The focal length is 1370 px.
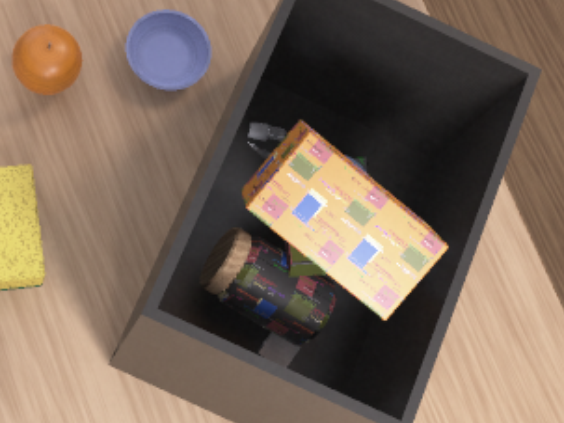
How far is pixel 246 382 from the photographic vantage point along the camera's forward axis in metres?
0.986

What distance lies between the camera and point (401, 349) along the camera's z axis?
1.038 metres

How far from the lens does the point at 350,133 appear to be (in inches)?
48.39

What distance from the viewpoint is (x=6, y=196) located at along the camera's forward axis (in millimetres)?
1108

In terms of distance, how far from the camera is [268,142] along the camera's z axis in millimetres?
1209

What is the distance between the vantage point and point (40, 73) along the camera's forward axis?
113.2 centimetres

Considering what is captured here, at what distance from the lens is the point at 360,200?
3.106ft

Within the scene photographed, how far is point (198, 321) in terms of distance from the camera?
3.783ft
